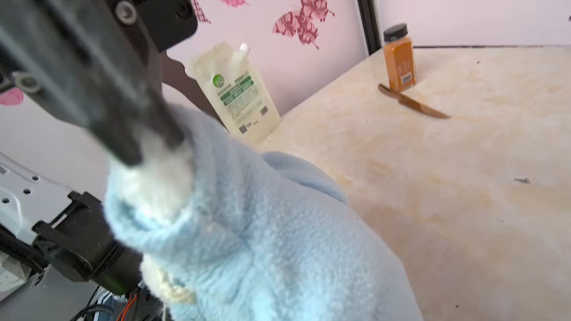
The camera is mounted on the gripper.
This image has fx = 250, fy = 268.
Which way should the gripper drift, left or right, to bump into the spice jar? Right.
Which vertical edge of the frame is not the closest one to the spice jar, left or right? Left.
